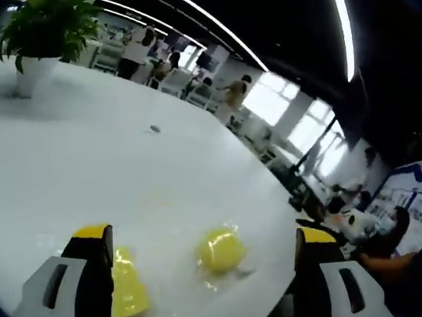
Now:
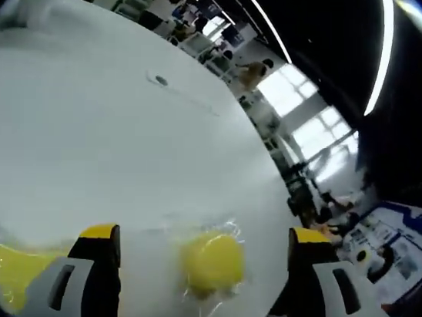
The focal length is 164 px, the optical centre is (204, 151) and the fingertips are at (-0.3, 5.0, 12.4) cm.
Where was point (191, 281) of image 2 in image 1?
[204, 269]
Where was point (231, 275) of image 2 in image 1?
[241, 261]
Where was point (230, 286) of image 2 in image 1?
[242, 269]
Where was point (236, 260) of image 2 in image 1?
[244, 250]
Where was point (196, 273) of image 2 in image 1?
[208, 262]
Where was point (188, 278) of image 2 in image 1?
[201, 267]
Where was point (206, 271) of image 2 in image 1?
[217, 260]
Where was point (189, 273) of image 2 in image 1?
[202, 263]
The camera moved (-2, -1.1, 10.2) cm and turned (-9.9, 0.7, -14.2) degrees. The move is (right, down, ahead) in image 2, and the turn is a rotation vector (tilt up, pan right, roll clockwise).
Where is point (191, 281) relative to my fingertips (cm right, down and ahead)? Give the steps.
Match in image 1: (204, 269)
Lens distortion: too large to triangulate
Depth by eye ≈ 13.3 cm
Right of the camera ≈ -1.4 cm
Down from the camera ≈ 13.9 cm
Offset = (right, down, depth) − fingertips = (-1.4, 13.9, 13.3) − (-0.3, 5.0, 12.4) = (-1.1, 8.9, 0.9) cm
Between the fingers? no
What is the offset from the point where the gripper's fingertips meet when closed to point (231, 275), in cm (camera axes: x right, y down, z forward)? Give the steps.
Match in image 1: (241, 261)
Lens distortion: too large to triangulate
Depth by eye ≈ 15.0 cm
Right of the camera ≈ 3.2 cm
Down from the camera ≈ 14.7 cm
Offset = (right, down, depth) − fingertips = (3.2, 14.7, 15.0) − (-0.3, 5.0, 12.4) = (3.5, 9.7, 2.6) cm
Between the fingers? no
